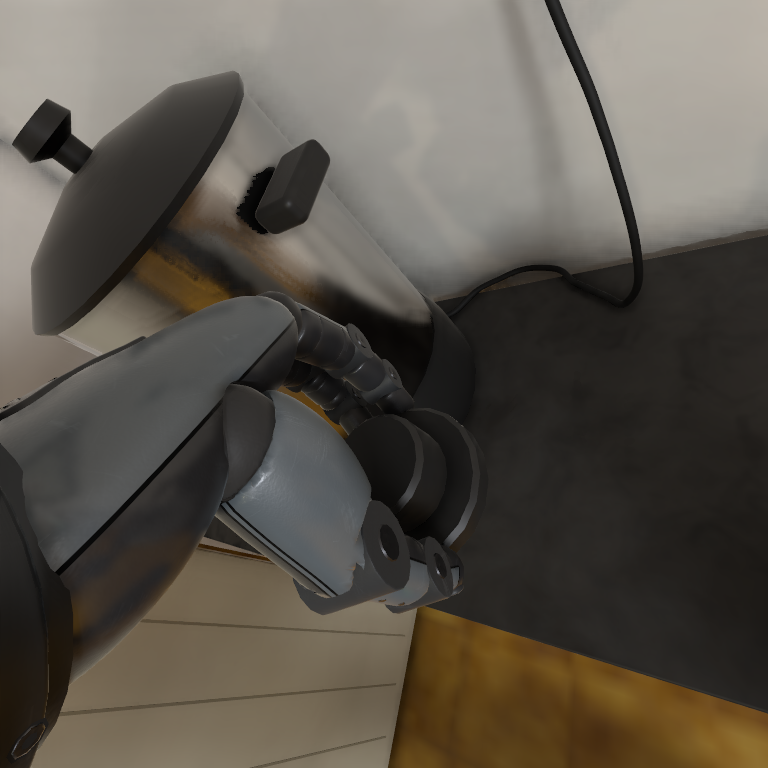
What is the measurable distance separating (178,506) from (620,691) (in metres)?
1.13

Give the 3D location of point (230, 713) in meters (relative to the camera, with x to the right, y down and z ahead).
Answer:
(-0.261, 0.559, 0.720)

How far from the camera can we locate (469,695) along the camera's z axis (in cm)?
101.6

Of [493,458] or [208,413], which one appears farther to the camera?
[493,458]

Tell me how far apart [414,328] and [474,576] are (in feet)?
0.66

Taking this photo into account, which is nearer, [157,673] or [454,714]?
[157,673]

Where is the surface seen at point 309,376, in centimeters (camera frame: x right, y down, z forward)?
(-3.3, -0.3, 18.8)

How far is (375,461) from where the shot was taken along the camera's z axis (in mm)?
163

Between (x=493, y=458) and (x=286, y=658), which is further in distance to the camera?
(x=286, y=658)

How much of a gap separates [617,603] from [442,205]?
1.131ft

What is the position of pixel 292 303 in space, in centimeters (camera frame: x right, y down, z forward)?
(-3.0, -2.6, 13.8)

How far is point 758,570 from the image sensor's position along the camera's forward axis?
0.24 meters

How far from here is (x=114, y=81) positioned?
1.175 feet

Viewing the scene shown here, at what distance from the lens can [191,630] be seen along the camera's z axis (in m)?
0.68

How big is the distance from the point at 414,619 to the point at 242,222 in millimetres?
1191

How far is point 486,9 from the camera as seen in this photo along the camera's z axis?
25.4 cm

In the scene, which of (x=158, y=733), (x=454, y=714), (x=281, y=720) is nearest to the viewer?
(x=158, y=733)

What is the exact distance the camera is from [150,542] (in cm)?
6.0

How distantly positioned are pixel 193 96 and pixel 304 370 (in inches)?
6.73

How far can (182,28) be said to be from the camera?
30.6 cm

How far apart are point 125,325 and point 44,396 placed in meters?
0.18

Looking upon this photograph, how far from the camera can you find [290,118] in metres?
0.35

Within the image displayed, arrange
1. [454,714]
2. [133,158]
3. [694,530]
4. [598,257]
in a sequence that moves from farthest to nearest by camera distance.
[454,714] > [598,257] > [694,530] > [133,158]
